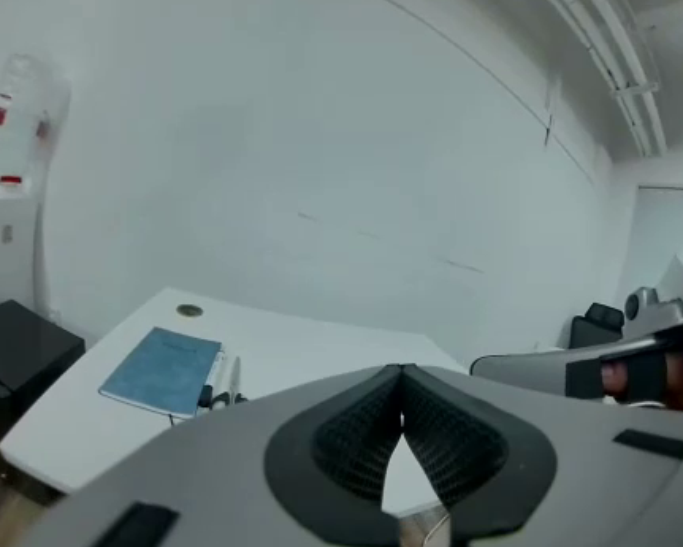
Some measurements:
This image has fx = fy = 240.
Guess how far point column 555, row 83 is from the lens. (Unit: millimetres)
about 935 millimetres
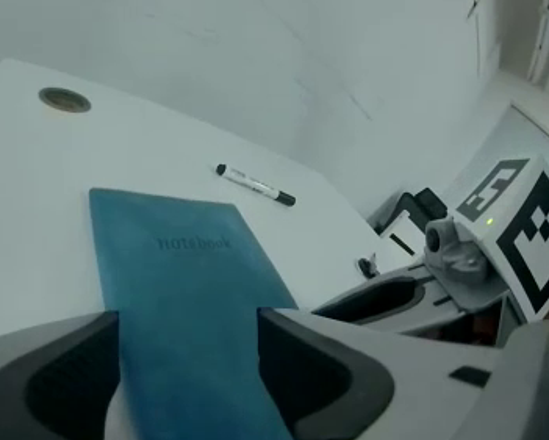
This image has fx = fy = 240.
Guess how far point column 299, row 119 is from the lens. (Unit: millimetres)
about 859 millimetres
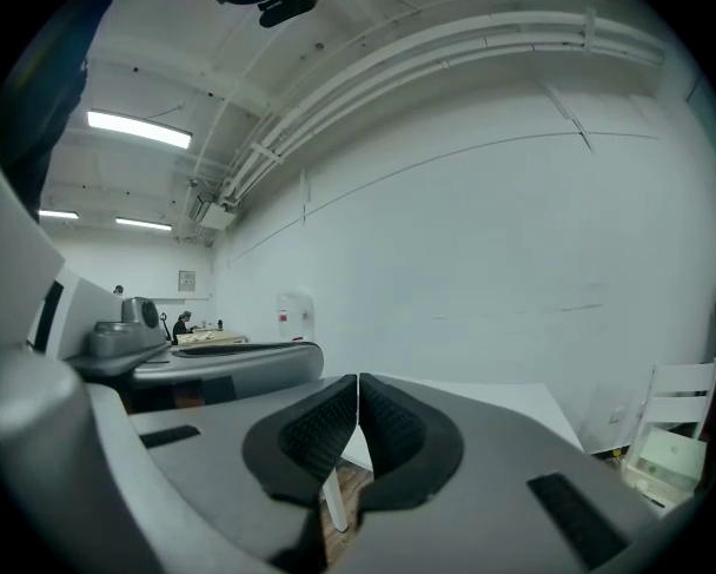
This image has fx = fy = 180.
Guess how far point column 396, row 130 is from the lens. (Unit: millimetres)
about 1193 millimetres
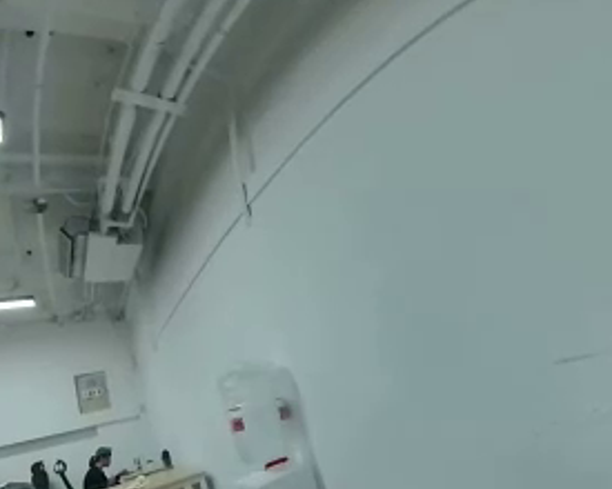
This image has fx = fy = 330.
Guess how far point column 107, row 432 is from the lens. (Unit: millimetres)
about 4352 millimetres
